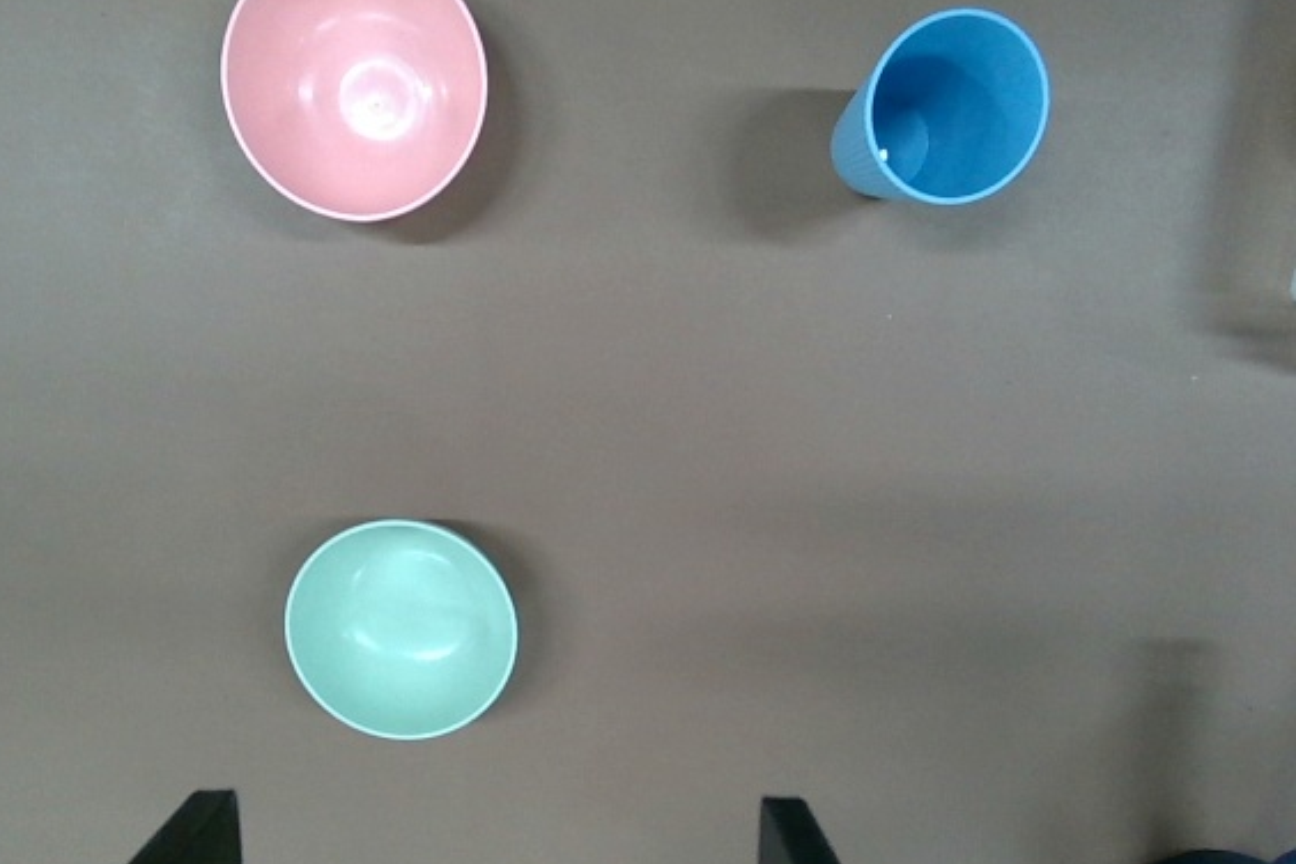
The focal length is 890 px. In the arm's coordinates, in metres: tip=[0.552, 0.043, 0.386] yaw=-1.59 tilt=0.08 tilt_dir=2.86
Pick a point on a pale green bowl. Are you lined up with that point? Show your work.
Pale green bowl: pixel (400, 616)
Spot straight below the gripper: (556, 466)
Offset right in the picture ≈ -0.099 m
Offset up in the picture ≈ -0.096 m
Picture right, in the arm's axes = (cos(yaw), sin(yaw)) = (cos(-1.59), sin(-1.59)) = (-0.019, -1.000)
Picture up, in the arm's axes = (-sin(yaw), cos(yaw)) = (1.000, -0.019)
Move = offset right × picture right + offset up × picture up = -0.099 × (-0.019, -1.000) + (-0.096) × (1.000, -0.019) = (-0.094, 0.101) m
Target = tip + move = (0.552, 0.043) + (-0.094, 0.101) = (0.458, 0.144) m
Distance to move = √((-0.094)² + 0.101²) = 0.138 m
Lined up (within 0.02 m)? 0.138 ≥ 0.02, so no
